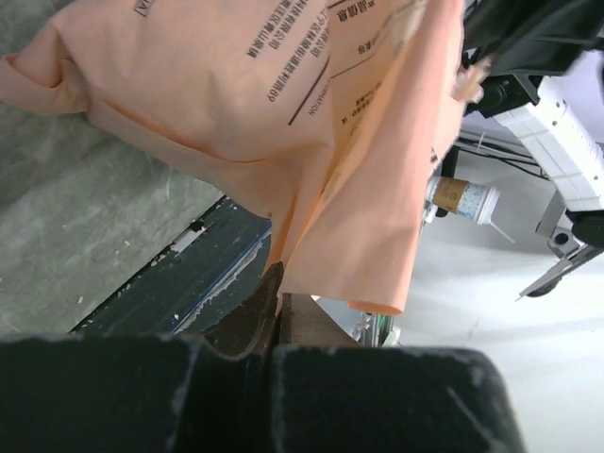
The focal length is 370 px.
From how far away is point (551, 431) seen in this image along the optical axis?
1.09 m

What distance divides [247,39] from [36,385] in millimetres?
131

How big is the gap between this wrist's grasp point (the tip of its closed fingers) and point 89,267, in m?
0.12

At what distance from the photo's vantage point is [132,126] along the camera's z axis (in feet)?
0.52

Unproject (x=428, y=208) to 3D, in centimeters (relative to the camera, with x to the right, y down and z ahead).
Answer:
(31.4, -5.1, 90.5)

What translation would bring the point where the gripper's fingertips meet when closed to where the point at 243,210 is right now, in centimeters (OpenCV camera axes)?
(-4.1, -3.2, 15.0)

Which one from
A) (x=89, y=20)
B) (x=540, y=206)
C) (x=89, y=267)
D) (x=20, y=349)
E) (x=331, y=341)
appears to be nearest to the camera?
(x=20, y=349)

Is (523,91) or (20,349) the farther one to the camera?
(523,91)

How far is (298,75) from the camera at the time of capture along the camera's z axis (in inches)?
5.33

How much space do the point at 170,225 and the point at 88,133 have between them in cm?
8.0

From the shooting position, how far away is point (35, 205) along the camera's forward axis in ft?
0.55

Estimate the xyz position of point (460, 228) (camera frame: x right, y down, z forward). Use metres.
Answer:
(0.446, 0.000, 1.031)

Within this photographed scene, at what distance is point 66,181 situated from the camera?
176 millimetres

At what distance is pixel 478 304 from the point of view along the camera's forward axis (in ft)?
3.63

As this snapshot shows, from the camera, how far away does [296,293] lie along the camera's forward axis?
0.351 ft

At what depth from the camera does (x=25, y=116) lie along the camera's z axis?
0.502ft

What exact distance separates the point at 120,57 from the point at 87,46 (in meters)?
0.01

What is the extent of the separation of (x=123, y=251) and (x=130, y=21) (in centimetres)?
13.1

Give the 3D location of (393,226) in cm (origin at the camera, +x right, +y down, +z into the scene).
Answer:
(2.3, -0.1, 9.4)

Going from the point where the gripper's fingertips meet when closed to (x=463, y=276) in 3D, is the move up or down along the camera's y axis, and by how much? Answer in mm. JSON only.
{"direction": "down", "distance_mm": 125}

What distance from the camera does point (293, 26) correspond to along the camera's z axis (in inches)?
5.25

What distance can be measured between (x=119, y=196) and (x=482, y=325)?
1179 mm

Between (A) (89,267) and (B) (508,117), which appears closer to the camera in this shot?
(A) (89,267)

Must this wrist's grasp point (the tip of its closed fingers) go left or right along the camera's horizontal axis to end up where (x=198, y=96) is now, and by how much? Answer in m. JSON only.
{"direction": "left", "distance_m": 0.033}

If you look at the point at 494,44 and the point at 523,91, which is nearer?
the point at 494,44

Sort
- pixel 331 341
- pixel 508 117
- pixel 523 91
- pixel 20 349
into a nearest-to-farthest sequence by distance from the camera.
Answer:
1. pixel 20 349
2. pixel 331 341
3. pixel 523 91
4. pixel 508 117

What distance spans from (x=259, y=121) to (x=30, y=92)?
0.290ft
